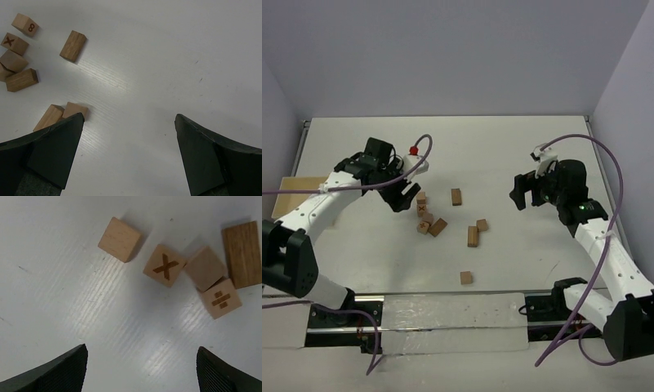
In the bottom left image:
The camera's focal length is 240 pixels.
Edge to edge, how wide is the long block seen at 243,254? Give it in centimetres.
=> 3.2
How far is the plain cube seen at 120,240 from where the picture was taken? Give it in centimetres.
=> 20.7
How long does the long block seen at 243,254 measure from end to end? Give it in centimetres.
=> 6.0
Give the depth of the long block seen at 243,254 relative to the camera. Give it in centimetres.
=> 22.3
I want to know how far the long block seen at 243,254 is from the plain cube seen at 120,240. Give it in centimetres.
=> 11.6
